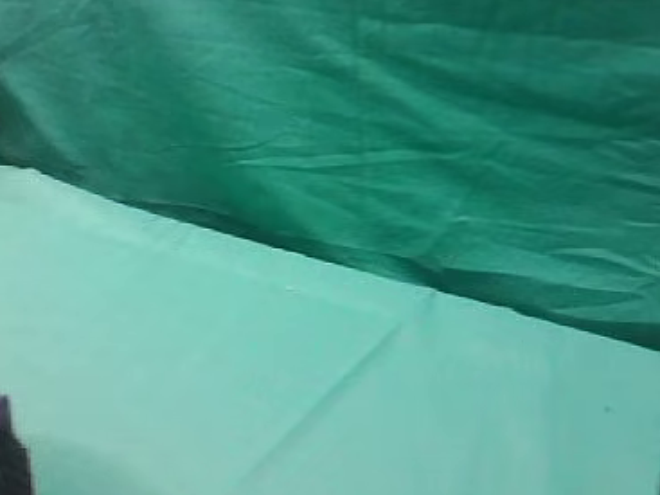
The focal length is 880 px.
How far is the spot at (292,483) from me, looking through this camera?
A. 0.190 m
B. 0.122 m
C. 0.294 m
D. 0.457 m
D. 0.457 m
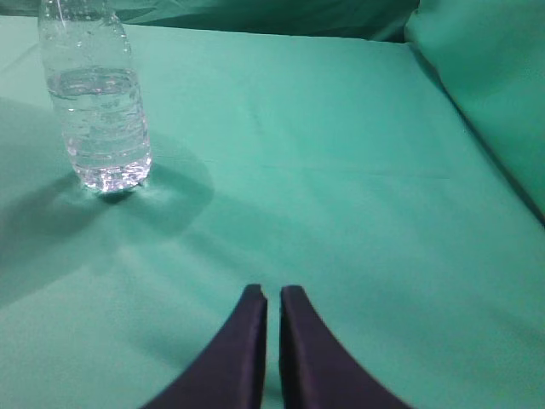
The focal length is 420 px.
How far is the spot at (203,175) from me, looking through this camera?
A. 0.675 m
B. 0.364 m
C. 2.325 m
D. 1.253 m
B. 0.364 m
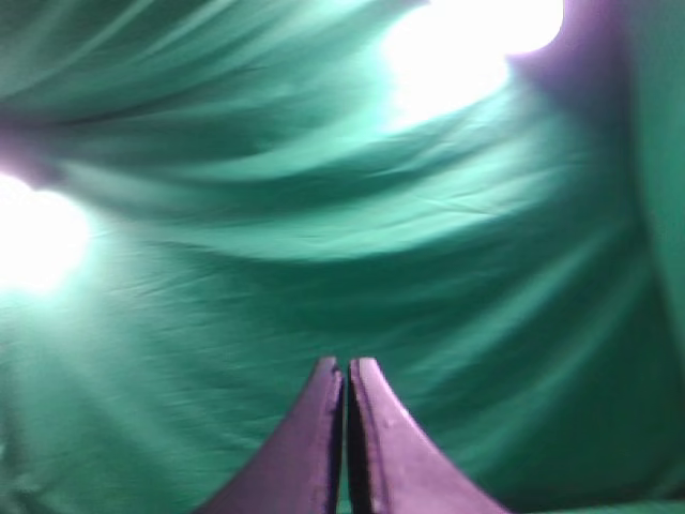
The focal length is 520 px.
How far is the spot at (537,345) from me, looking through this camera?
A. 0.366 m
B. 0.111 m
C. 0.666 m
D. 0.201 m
C. 0.666 m
